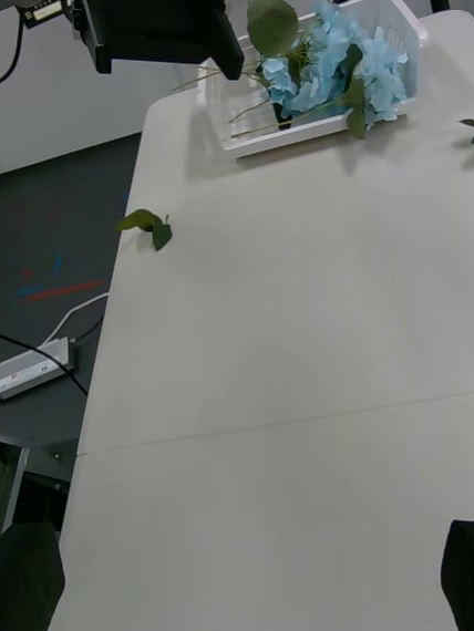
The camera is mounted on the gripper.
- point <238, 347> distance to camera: 0.539 meters
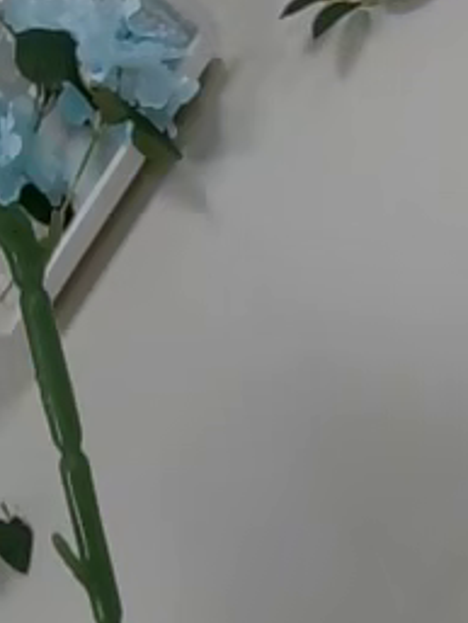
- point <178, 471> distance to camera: 0.698 meters
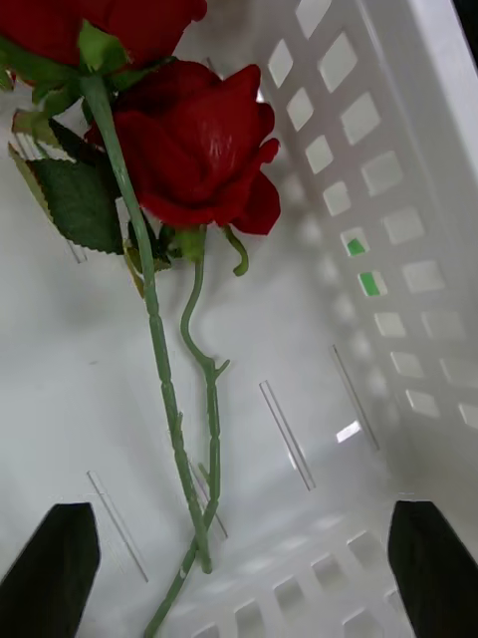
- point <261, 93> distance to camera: 0.220 meters
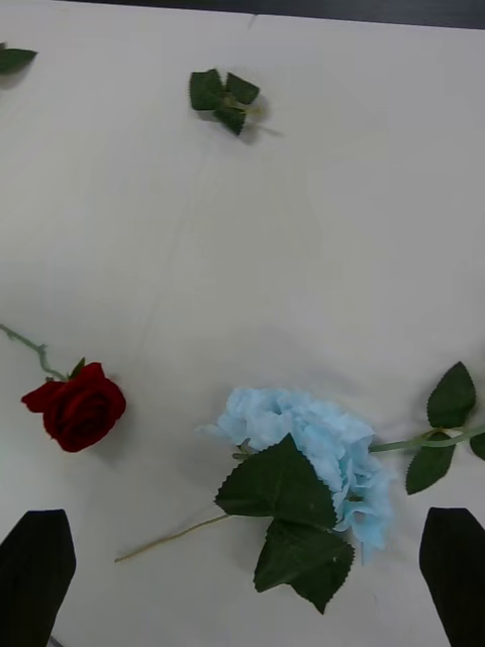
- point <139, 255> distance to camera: 0.438 meters
